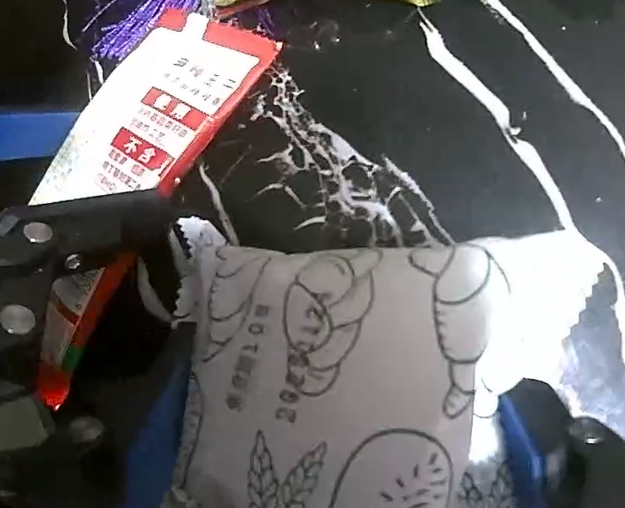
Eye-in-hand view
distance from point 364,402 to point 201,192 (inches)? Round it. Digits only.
4
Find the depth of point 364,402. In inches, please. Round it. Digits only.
3
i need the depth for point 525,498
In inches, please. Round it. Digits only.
3
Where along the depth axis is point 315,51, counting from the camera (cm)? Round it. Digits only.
16
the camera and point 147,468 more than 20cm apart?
no
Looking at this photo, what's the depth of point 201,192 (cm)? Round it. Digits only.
16
